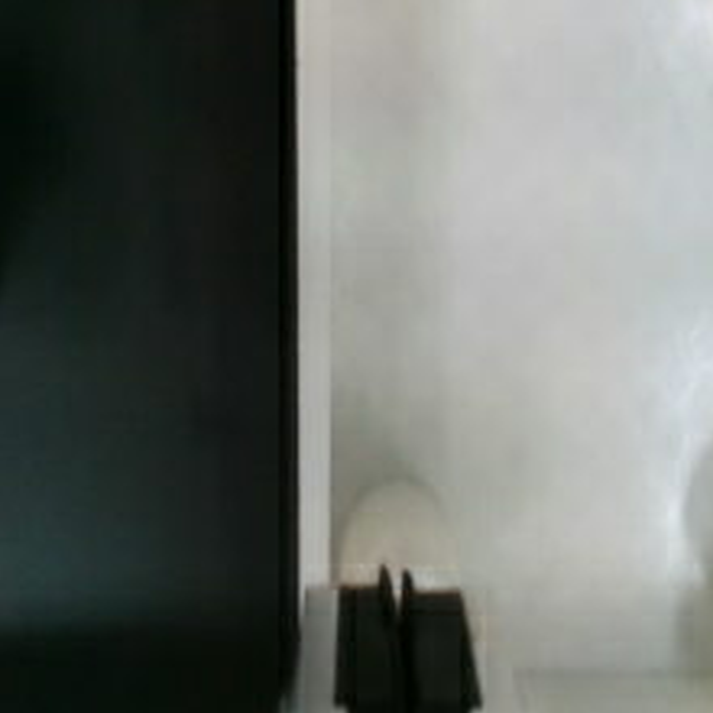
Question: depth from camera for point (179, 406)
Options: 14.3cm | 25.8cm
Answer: 14.3cm

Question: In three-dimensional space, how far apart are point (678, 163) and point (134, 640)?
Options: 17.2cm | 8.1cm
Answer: 17.2cm

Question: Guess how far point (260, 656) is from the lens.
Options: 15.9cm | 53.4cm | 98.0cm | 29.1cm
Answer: 15.9cm

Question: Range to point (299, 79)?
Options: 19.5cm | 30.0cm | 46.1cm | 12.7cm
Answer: 12.7cm

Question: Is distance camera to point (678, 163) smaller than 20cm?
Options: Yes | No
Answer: Yes

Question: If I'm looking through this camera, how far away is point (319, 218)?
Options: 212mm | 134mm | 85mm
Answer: 134mm

